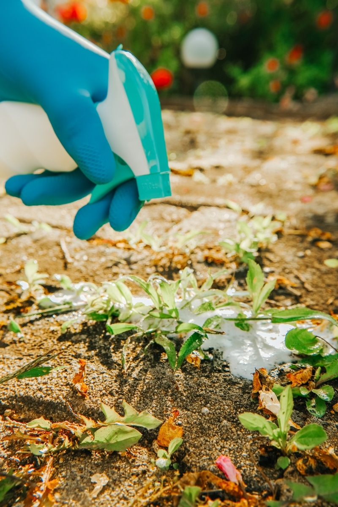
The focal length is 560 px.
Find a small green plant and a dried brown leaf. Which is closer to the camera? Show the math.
Small green plant: at (88, 431), depth ≈ 37.9 cm
Dried brown leaf: at (81, 379), depth ≈ 42.3 cm
Comparison: 37.9 < 42.3
Answer: small green plant
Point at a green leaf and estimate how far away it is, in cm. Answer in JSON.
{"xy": [130, 416], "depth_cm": 37.9}
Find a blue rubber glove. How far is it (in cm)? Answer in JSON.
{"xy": [75, 190], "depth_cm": 45.3}
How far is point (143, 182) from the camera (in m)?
0.422
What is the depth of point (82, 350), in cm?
45.5
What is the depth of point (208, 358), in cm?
44.6
